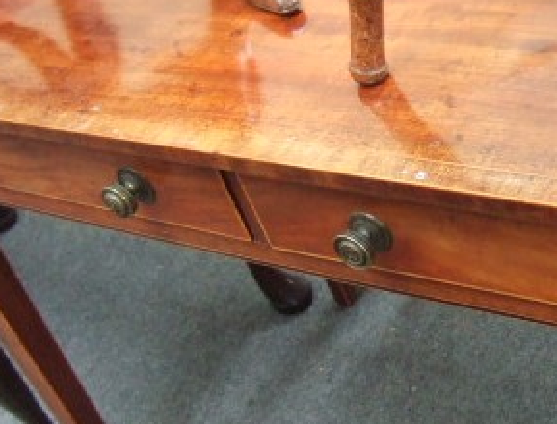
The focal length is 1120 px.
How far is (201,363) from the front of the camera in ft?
5.29

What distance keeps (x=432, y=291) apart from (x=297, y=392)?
0.80 m

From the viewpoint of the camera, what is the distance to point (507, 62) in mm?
710

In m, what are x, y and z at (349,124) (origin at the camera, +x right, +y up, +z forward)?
(0.05, 0.06, 0.72)

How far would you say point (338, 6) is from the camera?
2.76ft

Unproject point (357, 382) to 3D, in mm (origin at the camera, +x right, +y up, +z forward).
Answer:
(106, -229, 1494)

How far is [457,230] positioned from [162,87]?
0.26 metres

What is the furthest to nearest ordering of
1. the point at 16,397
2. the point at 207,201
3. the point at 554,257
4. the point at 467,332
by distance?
the point at 467,332
the point at 16,397
the point at 207,201
the point at 554,257

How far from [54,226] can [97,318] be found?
12.0 inches

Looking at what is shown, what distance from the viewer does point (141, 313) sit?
1744 millimetres

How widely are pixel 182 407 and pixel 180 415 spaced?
1cm

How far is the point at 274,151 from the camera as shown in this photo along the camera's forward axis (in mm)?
719

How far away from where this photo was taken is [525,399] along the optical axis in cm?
138

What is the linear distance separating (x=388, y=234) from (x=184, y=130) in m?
0.16

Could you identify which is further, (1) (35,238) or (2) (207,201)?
(1) (35,238)

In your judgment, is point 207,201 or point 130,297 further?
point 130,297

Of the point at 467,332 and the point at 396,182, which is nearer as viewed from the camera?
the point at 396,182

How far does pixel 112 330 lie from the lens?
5.67ft

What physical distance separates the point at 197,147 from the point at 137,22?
0.21 metres

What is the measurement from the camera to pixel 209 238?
862mm

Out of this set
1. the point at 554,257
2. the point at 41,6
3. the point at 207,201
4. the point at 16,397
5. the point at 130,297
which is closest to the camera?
the point at 554,257

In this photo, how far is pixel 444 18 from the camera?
30.5 inches

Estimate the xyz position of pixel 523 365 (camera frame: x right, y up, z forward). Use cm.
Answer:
(32, -20, 142)
